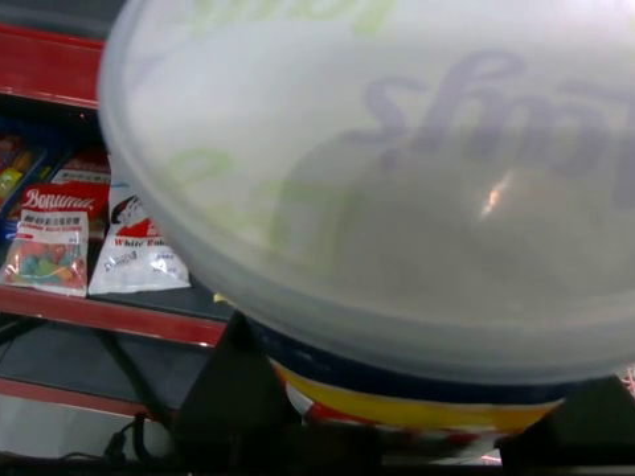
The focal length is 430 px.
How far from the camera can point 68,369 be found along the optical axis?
98.5cm

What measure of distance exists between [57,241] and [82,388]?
0.468 m

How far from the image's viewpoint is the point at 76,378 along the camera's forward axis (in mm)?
975

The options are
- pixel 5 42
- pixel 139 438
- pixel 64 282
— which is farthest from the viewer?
pixel 139 438

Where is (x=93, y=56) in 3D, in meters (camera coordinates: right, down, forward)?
(-0.130, -0.106, 0.264)

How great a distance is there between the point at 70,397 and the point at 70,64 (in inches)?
36.37

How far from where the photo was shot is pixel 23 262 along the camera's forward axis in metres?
0.643

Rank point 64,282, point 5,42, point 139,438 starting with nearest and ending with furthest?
point 5,42 < point 64,282 < point 139,438

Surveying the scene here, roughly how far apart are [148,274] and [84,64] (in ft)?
1.335

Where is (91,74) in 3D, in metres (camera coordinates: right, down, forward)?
(-0.133, -0.097, 0.268)

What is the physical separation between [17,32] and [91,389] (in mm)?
881

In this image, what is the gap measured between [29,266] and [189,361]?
0.432 m

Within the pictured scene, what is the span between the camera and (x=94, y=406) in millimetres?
982

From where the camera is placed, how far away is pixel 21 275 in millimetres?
640

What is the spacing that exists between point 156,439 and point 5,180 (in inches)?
22.77

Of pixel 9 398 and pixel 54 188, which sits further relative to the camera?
pixel 9 398

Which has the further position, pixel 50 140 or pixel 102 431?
pixel 102 431

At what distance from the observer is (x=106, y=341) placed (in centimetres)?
100.9

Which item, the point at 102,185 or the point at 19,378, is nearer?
the point at 102,185

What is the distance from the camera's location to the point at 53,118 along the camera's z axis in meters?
0.762

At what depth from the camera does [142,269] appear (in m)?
0.631

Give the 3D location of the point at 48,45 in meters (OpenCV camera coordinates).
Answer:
(-0.156, -0.112, 0.265)

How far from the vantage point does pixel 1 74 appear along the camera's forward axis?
27.8 cm
